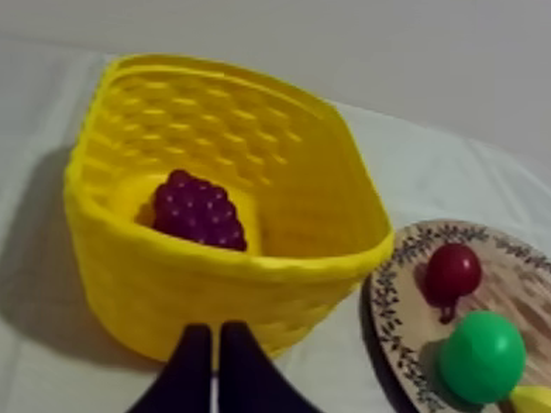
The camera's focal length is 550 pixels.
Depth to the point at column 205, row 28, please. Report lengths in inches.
The point at column 205, row 28 sits about 25.8 in away.
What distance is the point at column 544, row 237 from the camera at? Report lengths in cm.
Around 63.2 cm.
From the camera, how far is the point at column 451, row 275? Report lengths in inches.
17.5 in, roughly.
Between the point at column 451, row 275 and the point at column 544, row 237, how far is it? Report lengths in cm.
About 27.1 cm.
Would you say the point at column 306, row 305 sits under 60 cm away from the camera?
Yes.
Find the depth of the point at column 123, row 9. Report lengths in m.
0.624 m or so.
